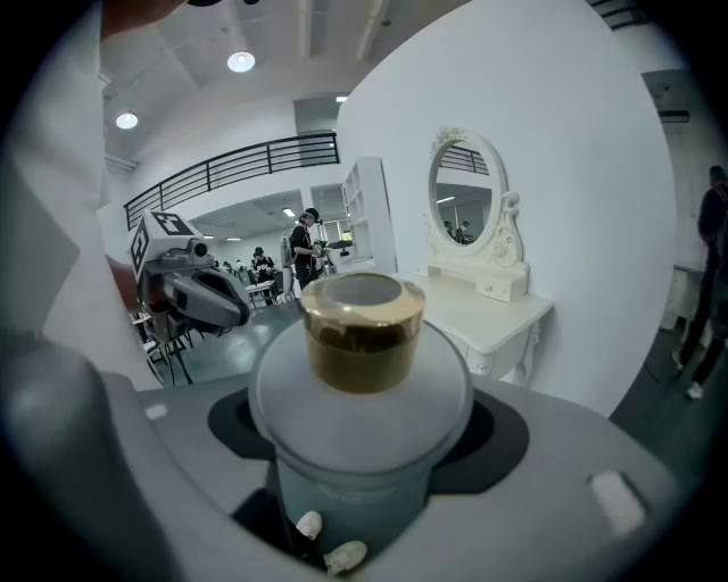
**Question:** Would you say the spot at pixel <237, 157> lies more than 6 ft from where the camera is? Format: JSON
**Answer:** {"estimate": true}

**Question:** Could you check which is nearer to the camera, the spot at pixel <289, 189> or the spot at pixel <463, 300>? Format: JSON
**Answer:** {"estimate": "spot at pixel <463, 300>"}

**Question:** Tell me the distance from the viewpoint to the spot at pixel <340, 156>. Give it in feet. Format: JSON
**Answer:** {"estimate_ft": 11.1}

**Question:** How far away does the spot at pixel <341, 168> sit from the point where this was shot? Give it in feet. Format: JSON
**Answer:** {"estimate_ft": 11.8}

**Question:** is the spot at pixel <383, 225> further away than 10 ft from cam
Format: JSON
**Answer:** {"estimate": false}

